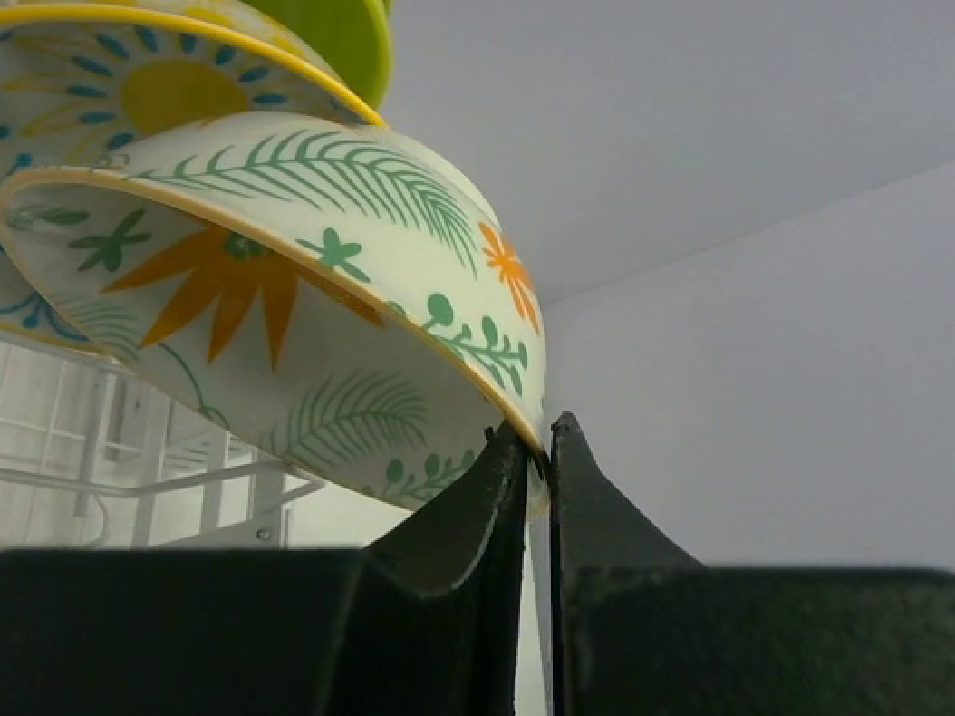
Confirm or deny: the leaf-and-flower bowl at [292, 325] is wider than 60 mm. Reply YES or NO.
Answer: YES
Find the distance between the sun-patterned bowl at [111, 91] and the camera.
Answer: 143 mm
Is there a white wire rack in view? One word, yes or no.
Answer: Yes
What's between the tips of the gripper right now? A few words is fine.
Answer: the rim of a patterned bowl
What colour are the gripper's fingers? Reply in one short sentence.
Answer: The gripper's fingers are black.
